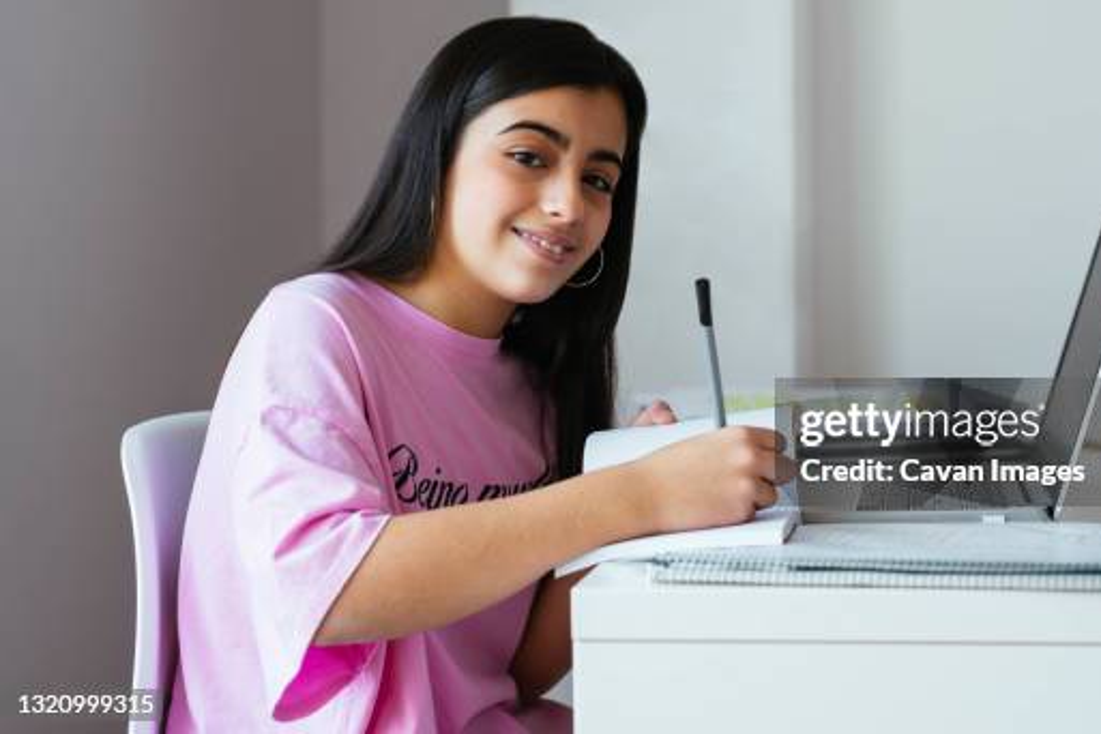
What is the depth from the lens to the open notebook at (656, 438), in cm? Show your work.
Edges: (555, 571), (787, 538)
Real size across the view ≈ 14.8 cm
Size in the image = √((787 − 555)² + (571 − 538)²) = 234 px
Focal length ≈ 1470 px
Depth = focal length × real size / size in the image = 1470 × 14.8 / 234 = 93.0 cm
